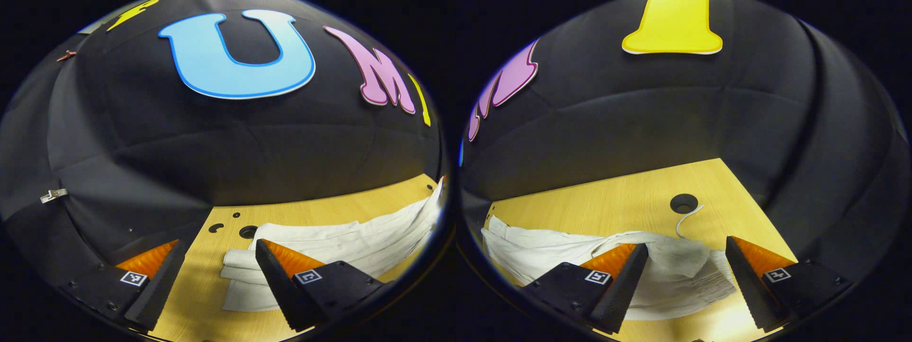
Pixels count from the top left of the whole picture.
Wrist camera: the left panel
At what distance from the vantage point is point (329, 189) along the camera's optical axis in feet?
1.229

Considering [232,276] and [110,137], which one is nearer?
[232,276]

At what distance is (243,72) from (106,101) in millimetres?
373

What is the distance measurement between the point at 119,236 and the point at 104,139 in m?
0.367

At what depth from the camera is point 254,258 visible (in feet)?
0.826

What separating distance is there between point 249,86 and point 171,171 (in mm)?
302

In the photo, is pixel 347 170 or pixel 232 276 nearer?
pixel 232 276

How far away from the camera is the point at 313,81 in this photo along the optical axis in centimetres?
21.2

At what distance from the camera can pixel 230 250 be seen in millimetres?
273

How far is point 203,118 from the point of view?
0.296m

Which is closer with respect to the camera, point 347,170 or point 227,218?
point 347,170

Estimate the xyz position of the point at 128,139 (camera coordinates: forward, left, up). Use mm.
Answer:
(337, 267, 100)

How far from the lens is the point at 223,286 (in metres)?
0.205

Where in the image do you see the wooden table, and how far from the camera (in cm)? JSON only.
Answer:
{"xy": [319, 211], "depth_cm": 36.6}

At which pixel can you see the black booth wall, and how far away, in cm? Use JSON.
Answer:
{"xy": [224, 152], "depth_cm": 34.2}

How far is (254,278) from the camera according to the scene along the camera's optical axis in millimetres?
208

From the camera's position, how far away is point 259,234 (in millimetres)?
331

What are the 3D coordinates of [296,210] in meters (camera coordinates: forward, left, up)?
(0.398, -0.203, -0.129)

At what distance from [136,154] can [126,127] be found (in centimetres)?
9.1
